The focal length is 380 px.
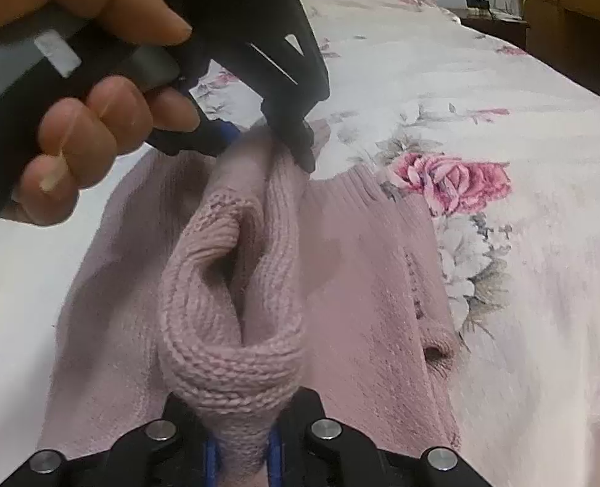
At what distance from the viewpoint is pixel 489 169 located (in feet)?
1.049

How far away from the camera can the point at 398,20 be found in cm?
91.9

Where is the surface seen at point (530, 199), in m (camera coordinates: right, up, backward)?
(0.198, 0.039, -0.281)

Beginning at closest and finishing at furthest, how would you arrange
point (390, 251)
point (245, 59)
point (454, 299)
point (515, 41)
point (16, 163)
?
point (16, 163)
point (245, 59)
point (454, 299)
point (390, 251)
point (515, 41)

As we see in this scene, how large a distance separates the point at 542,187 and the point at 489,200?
0.065 metres

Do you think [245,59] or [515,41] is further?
[515,41]

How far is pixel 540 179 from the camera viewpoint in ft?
0.987

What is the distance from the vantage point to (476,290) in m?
0.227

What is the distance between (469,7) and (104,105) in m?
1.826

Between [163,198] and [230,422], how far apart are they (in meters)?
0.156

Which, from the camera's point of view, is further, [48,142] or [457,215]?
[457,215]

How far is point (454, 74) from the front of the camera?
0.546m

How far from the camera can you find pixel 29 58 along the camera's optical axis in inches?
2.82

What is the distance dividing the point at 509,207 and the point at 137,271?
27.7cm

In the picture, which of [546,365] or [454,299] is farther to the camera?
[454,299]

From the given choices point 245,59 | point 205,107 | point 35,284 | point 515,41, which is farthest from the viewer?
point 515,41

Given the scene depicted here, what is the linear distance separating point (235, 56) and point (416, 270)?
0.173 metres

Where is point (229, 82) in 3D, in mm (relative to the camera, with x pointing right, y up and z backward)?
(-129, 315, -689)

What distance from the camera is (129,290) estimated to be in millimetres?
190

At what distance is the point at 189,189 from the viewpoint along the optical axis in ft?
0.702

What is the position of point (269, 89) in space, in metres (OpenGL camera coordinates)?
(-0.013, 0.078, -0.181)

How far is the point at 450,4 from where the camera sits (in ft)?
4.845

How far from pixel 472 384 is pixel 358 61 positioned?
0.613m
